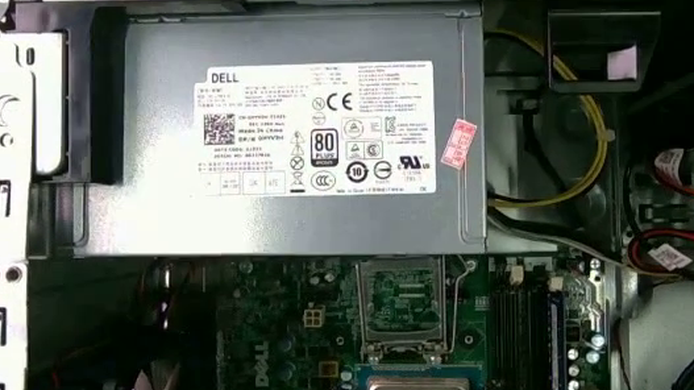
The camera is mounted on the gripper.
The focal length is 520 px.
Q1. Would a 10 cm slot accommodate the large silvery metal box widthwise?
A1. yes

Q2. Give the true size of the large silvery metal box along its longest axis. Round it.
A2. ~12 cm

